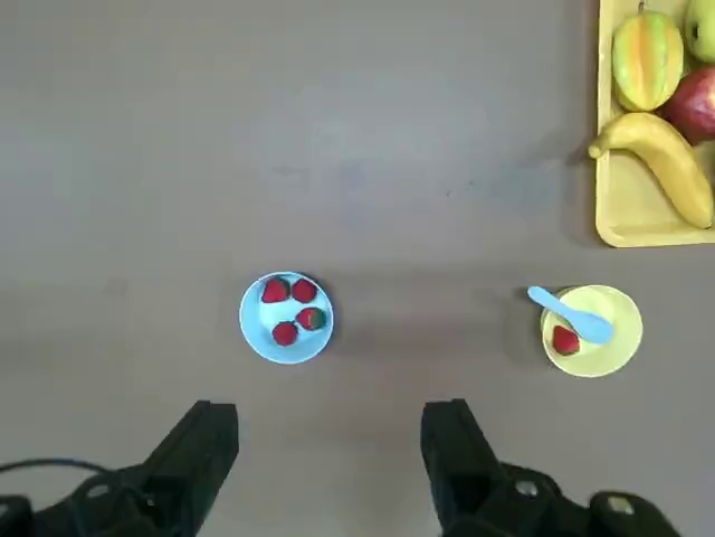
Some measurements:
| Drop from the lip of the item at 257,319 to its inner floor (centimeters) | 3.3 |
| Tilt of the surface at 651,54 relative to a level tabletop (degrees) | 48 |
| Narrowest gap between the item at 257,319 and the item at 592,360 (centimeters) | 26.1 |
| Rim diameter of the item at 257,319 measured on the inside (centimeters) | 11.1 |
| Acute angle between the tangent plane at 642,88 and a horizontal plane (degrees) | 35 |
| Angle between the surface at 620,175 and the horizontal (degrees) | 1 |
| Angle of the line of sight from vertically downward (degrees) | 10 |
